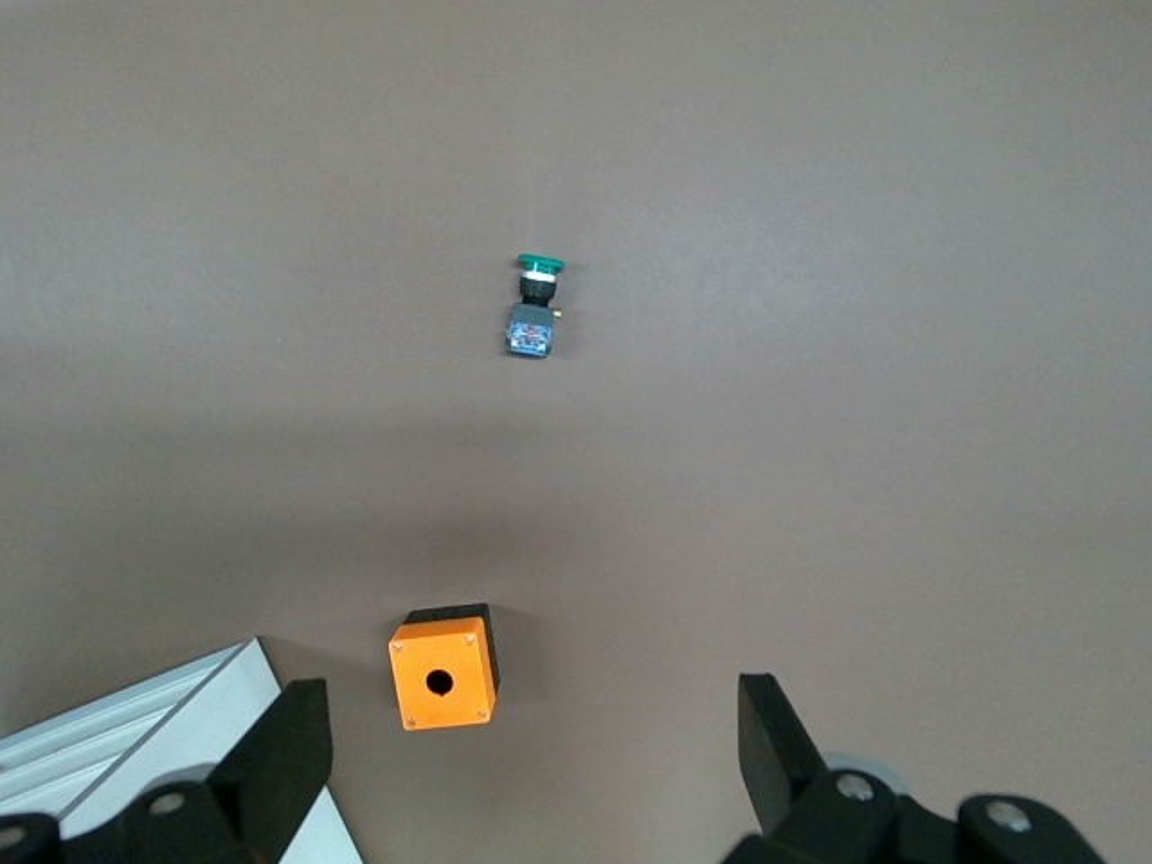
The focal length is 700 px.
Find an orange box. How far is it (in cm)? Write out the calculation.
Pixel: (445, 674)
Endpoints: (436, 610), (453, 725)
Size in pixels = sqrt((453 - 436)^2 + (725 - 610)^2) = 116 px
Real size: about 9.6 cm
Depth = focal length * real size / size in pixels = 700 * 9.6 / 116 = 57.9 cm
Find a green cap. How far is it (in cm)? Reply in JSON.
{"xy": [533, 261], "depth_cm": 55.5}
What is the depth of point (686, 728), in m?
0.622
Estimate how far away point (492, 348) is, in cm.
58.0
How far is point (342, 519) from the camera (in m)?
0.603
